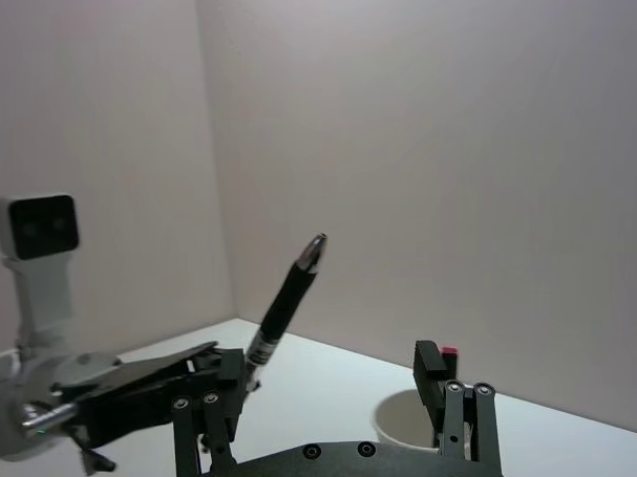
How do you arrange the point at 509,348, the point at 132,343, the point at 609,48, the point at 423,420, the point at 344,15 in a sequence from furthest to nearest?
the point at 132,343, the point at 344,15, the point at 509,348, the point at 609,48, the point at 423,420

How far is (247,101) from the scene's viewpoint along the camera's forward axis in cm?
81.2

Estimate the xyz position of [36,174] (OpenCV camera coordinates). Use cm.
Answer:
(-47.4, -10.8, 68.8)

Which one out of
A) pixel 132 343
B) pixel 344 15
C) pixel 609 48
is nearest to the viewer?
pixel 609 48

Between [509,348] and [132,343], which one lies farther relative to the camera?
[132,343]

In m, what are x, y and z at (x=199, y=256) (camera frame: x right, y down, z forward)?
(-0.261, 0.039, 0.911)

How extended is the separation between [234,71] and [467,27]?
0.491 metres

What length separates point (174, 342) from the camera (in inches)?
33.38

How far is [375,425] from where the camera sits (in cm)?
30.3

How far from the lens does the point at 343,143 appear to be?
654 mm

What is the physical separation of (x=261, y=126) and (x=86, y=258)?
1.337 feet

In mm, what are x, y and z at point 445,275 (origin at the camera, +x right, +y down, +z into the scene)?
(173, 50, 563)

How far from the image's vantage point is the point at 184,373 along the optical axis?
25.4 centimetres

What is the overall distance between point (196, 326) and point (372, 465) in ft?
2.872

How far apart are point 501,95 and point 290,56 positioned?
381 millimetres

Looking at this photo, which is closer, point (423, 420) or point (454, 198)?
point (423, 420)

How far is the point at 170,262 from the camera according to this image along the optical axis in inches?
34.18

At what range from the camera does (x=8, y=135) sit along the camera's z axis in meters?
0.654

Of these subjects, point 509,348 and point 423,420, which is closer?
point 423,420

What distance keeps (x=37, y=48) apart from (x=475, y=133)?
70.1cm

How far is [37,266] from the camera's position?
0.279 metres

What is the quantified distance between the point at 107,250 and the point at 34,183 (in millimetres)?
167

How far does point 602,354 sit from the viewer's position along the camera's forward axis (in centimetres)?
44.0
